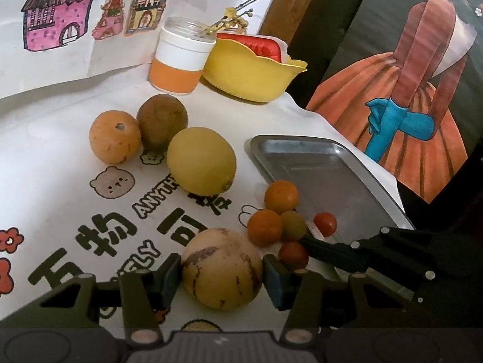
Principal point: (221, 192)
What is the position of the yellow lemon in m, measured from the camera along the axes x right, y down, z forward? (-0.015, -0.028, 0.201)
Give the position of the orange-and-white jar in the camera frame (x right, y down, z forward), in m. (-0.058, -0.196, 0.327)
